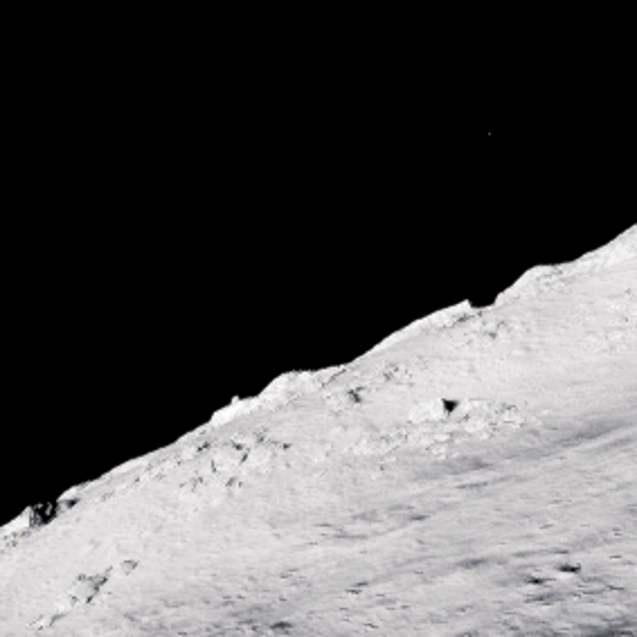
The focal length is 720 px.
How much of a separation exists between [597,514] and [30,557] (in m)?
42.7

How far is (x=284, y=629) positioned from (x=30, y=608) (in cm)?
2436

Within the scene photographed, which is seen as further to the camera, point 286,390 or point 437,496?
point 286,390

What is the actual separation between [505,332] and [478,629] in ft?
130

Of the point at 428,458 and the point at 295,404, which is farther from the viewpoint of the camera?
the point at 295,404

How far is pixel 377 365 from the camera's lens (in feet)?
199

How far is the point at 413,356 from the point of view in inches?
2342

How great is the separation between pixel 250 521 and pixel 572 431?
18.2 m

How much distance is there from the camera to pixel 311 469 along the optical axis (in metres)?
45.8

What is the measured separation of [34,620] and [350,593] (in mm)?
22635

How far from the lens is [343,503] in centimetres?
3984

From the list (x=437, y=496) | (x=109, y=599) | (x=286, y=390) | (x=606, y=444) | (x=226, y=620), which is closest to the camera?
(x=226, y=620)

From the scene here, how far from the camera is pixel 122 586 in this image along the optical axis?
4140cm

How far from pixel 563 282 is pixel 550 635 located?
167 feet

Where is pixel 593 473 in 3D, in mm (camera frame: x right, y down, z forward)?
(10536, 5759, 27445)

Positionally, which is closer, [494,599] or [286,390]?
[494,599]

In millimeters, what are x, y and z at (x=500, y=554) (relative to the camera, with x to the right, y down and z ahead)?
(5913, 7294, 23609)

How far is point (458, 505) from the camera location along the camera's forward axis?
31472 millimetres

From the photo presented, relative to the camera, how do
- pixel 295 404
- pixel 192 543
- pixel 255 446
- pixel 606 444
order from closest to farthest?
pixel 606 444 → pixel 192 543 → pixel 255 446 → pixel 295 404

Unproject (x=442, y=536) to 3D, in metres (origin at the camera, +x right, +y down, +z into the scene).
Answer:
(4.78, 7.87, 27.82)

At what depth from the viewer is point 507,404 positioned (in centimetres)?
4511

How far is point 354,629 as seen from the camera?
895 inches

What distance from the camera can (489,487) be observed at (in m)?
32.2
